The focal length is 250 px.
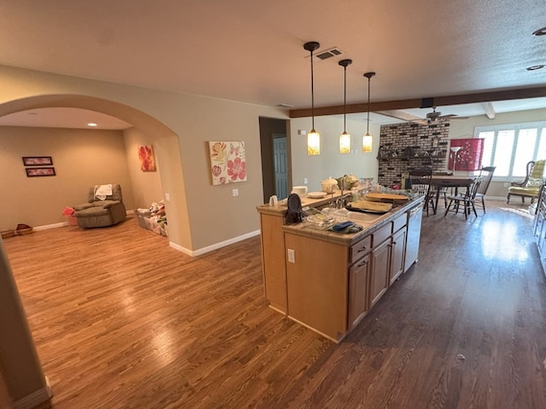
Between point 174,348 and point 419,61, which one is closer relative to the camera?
point 174,348

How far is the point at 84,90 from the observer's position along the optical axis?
273 centimetres

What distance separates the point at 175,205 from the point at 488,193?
885cm

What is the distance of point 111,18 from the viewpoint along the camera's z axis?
162 centimetres

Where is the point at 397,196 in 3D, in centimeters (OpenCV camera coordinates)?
(148, -9, 293)

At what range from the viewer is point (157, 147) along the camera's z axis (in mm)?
4111

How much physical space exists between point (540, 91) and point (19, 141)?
31.3 ft

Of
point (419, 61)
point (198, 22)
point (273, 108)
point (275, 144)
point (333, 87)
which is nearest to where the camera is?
point (198, 22)

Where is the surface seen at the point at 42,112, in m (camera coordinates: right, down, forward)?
(-3.81, -1.52, 4.35)

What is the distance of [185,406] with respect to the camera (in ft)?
5.20

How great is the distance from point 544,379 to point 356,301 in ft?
4.16

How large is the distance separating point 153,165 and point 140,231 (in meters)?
1.66

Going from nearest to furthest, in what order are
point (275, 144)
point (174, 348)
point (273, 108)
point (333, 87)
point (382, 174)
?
1. point (174, 348)
2. point (333, 87)
3. point (273, 108)
4. point (275, 144)
5. point (382, 174)

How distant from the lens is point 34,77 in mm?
2438

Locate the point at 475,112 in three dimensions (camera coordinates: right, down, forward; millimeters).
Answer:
(5418, -2449, 6636)

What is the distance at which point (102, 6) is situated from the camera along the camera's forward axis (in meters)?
1.49

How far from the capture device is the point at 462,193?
293 inches

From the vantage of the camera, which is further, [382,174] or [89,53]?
[382,174]

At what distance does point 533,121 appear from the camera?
6512 mm

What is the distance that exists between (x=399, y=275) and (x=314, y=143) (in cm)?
190

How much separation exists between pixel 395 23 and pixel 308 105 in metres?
3.15

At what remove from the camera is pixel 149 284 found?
3.17m

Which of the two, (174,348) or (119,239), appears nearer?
(174,348)
